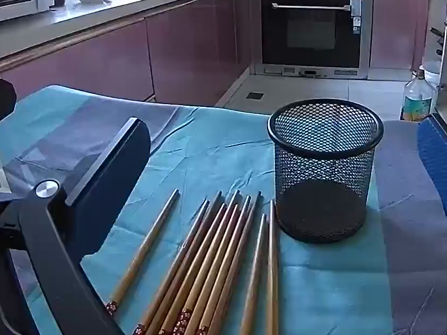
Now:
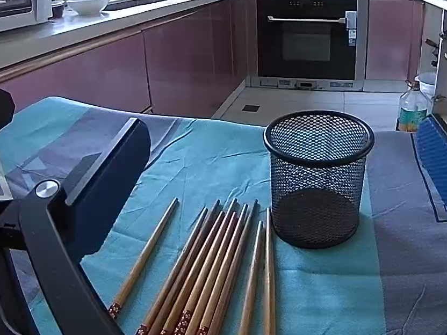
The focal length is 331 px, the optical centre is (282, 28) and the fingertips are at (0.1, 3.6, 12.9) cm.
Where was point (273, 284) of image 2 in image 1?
[276, 281]
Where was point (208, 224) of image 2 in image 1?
[209, 217]
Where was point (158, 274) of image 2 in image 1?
[157, 270]
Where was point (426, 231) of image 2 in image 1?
[435, 225]
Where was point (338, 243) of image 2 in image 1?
[344, 238]
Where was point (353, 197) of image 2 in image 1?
[360, 190]
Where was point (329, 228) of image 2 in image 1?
[334, 222]
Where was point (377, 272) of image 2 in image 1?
[385, 268]
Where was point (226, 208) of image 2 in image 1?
[228, 200]
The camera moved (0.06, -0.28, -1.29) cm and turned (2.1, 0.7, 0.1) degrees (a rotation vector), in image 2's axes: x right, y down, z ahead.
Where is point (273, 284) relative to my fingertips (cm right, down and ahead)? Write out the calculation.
Same point in image 1: (276, 281)
Lens distortion: too large to triangulate
Depth by eye ≈ 19.3 cm
Right of the camera ≈ -0.7 cm
Down from the camera ≈ 19.1 cm
Offset = (right, down, depth) - fingertips = (-0.7, 19.1, 19.3) - (0.1, 3.6, 12.9) = (-0.8, 15.5, 6.4) cm
Between the fingers? no
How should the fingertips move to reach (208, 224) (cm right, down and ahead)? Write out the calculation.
Same point in image 1: (209, 217)
Lens distortion: too large to triangulate
Depth by eye ≈ 25.7 cm
Right of the camera ≈ -6.7 cm
Down from the camera ≈ 17.8 cm
Offset = (right, down, depth) - fingertips = (-6.7, 17.8, 25.7) - (0.1, 3.6, 12.9) = (-6.8, 14.2, 12.8) cm
Between the fingers? no
